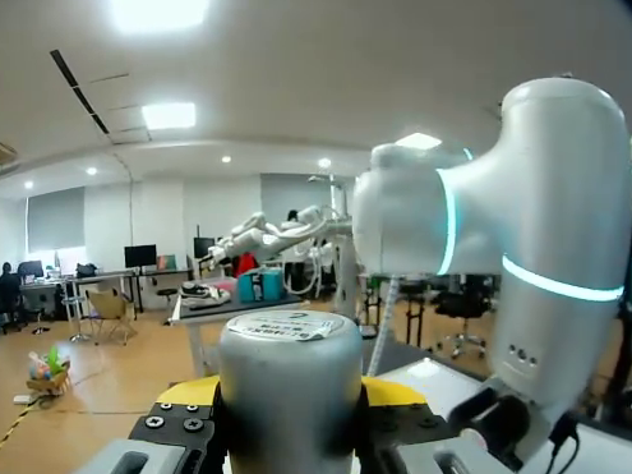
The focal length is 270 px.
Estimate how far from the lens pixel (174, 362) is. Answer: About 7.1 ft
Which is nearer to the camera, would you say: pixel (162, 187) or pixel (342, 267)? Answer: Pixel (342, 267)
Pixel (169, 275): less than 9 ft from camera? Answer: No
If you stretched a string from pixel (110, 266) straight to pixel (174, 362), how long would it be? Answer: About 9.5 ft
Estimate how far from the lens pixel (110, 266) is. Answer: About 12.4 ft
